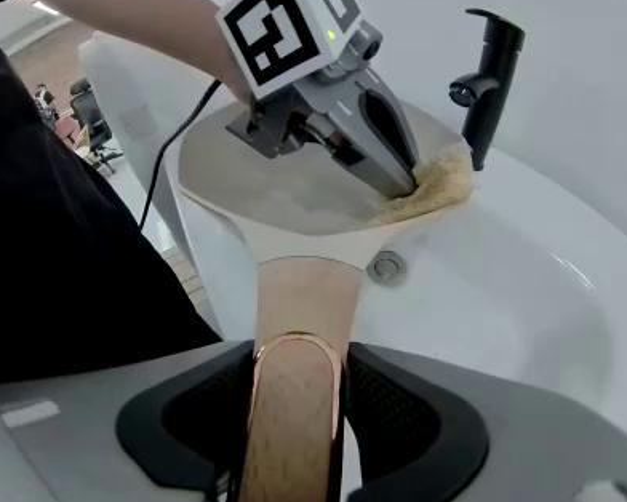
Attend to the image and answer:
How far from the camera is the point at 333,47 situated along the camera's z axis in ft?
0.327

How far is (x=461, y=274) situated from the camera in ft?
0.832

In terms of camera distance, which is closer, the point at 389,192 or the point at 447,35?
the point at 389,192

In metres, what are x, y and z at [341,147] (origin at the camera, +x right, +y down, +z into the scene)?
(0.021, -0.076, 0.169)

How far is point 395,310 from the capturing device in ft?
0.905

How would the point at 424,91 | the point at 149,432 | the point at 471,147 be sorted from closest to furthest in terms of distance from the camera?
the point at 149,432, the point at 471,147, the point at 424,91

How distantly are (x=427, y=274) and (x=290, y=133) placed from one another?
0.220 m

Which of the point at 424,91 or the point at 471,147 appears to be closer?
the point at 471,147

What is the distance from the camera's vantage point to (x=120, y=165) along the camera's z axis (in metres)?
2.360

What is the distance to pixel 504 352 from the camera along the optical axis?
0.678 ft

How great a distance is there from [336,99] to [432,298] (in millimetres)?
229

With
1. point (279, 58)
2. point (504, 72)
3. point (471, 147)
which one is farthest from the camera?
point (471, 147)

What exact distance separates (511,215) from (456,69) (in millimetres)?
244

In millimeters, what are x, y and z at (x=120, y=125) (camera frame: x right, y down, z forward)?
(-355, -225, 334)

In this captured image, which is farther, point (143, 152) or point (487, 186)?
point (143, 152)

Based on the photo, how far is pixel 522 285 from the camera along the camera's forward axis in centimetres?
21.7

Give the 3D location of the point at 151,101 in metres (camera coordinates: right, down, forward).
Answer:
(-0.294, -0.266, 0.336)

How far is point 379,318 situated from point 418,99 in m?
0.386

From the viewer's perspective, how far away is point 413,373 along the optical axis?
69 mm

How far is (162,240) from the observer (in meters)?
1.508

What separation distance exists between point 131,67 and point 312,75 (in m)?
0.398

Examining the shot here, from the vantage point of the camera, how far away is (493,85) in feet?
0.607

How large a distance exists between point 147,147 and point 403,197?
467 millimetres
